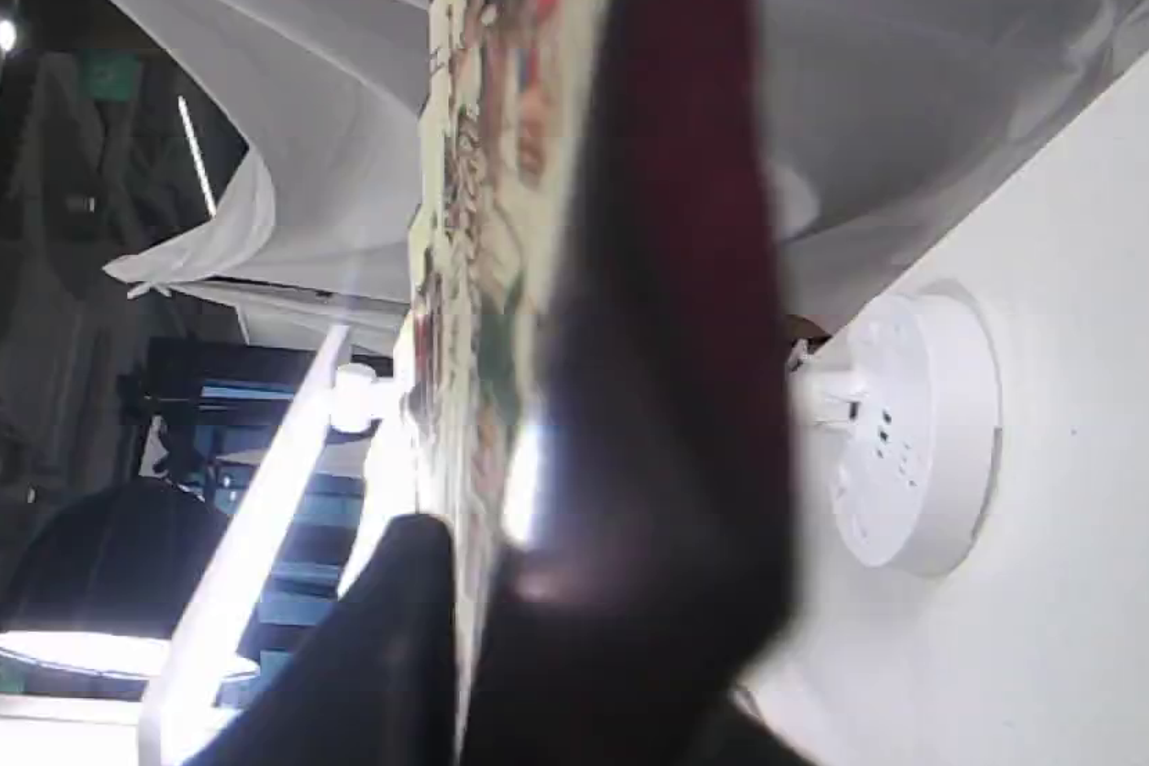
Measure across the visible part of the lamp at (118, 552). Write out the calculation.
Actual size ≈ 59.9 cm
Endpoints: (64, 669), (153, 479)
Size in pixels = √((153 - 64)² + (669 - 479)²) = 210 px
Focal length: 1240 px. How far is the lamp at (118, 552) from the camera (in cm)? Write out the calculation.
Distance from the camera = focal length · actual size / size in pixels = 1240 · 59.9 / 210 = 353.7 cm
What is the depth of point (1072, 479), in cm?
50.1
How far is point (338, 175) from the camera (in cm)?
225.6
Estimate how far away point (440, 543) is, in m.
0.11
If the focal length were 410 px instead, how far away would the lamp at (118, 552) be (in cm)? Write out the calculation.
Distance from the camera = focal length · actual size / size in pixels = 410 · 59.9 / 210 = 116.9 cm
